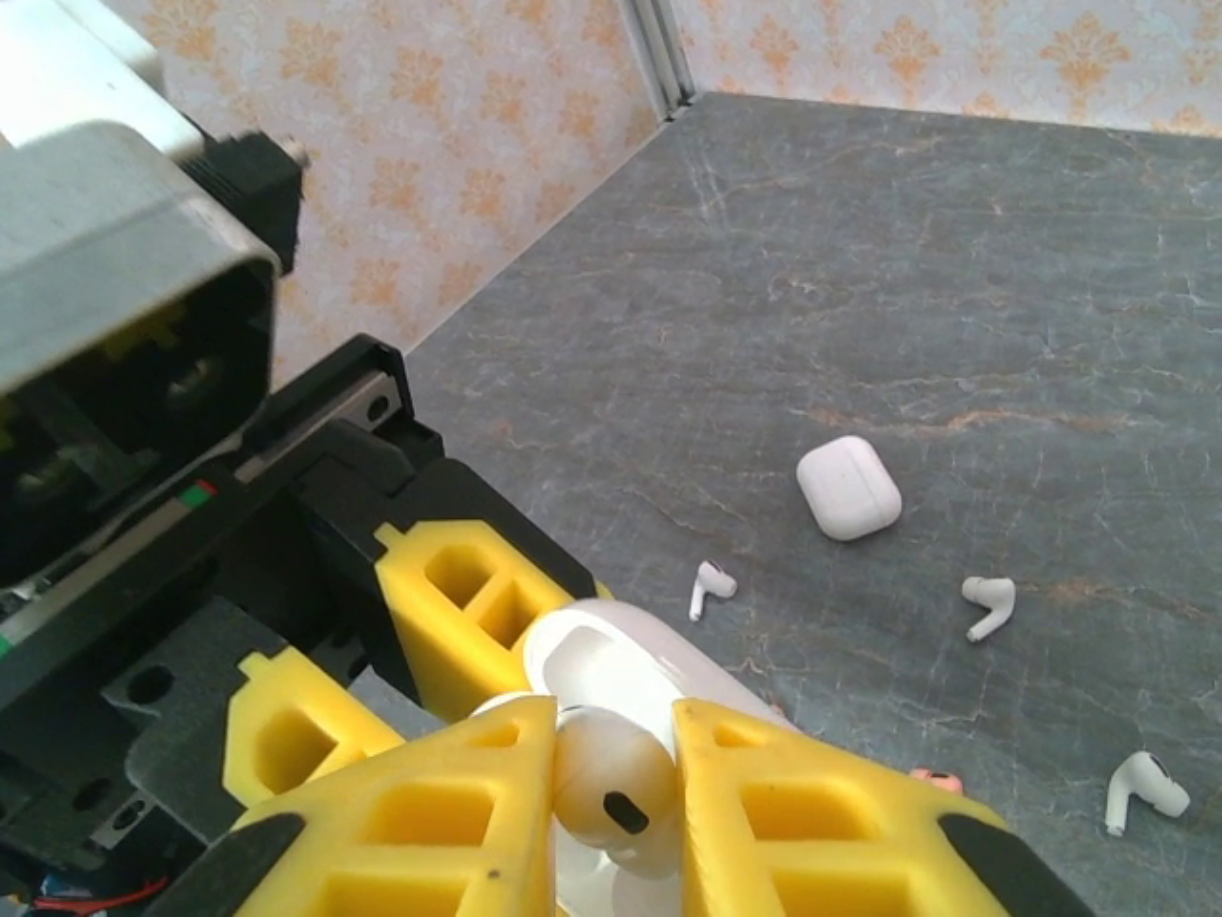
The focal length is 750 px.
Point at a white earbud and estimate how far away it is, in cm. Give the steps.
Location: (995, 593)
Opposite edges: (989, 579), (989, 633)
Size in pixels = 633 - 579 = 54 px
Actual size: about 2.4 cm
Depth = focal length * actual size / size in pixels = 750 * 2.4 / 54 = 33.3 cm
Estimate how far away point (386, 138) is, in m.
0.68
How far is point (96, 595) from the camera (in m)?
0.11
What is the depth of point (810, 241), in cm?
56.7
